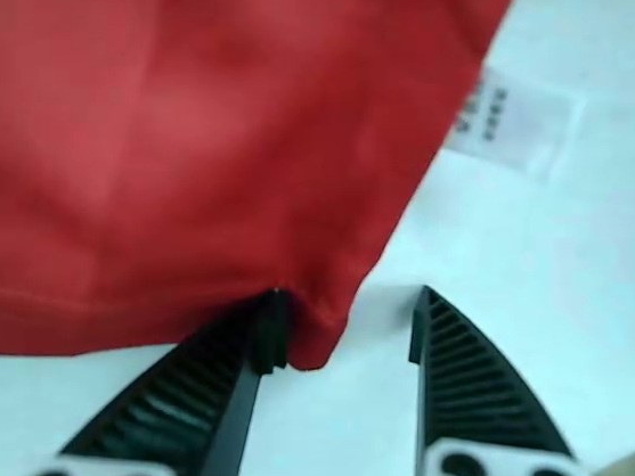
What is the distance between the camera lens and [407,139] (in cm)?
11.4

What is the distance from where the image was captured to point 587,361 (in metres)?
0.146

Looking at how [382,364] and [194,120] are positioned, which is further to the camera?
[382,364]

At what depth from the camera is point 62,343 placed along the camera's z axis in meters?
0.128

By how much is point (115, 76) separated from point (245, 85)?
26mm

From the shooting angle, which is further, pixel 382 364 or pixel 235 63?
pixel 382 364

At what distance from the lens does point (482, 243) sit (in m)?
0.126

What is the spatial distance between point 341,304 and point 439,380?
37 mm

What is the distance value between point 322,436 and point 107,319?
0.230 feet

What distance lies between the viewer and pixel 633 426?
159 millimetres

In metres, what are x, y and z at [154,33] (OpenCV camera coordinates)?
(-0.032, -0.040, 0.101)

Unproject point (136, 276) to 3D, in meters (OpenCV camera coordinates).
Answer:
(-0.043, 0.009, 0.122)

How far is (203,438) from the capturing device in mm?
86

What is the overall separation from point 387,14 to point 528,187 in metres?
0.051

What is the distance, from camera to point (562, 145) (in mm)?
116

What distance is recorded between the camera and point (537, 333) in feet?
0.459

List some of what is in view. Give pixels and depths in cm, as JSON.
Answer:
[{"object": "red shirt", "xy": [171, 130], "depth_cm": 10.8}]
